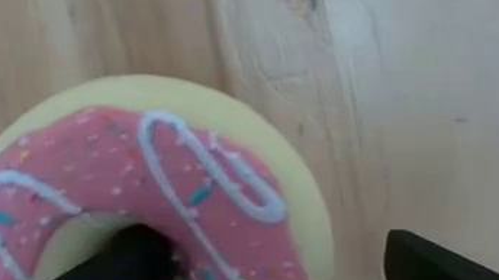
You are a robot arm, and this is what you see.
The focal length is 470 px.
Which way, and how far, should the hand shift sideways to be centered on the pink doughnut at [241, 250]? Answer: 0.008m left
